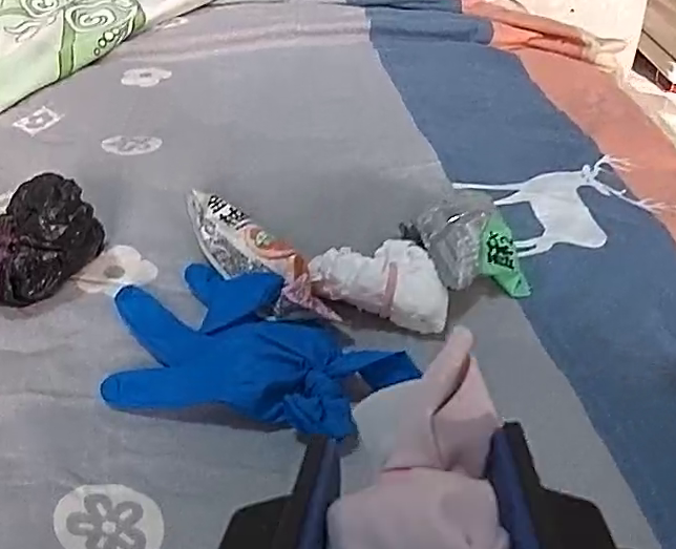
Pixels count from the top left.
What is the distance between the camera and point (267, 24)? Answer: 656 mm
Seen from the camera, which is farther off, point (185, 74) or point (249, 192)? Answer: point (185, 74)
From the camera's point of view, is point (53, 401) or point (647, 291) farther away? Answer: point (647, 291)
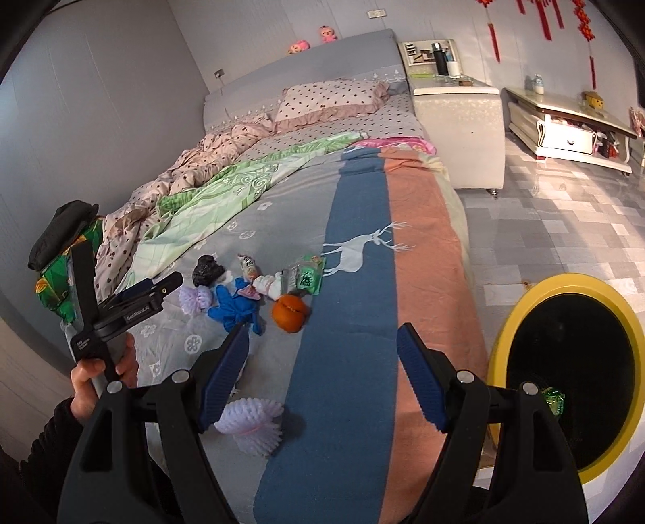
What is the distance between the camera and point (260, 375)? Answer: 306 mm
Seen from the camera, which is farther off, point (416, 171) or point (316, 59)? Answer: point (316, 59)
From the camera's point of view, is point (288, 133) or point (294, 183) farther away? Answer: point (288, 133)
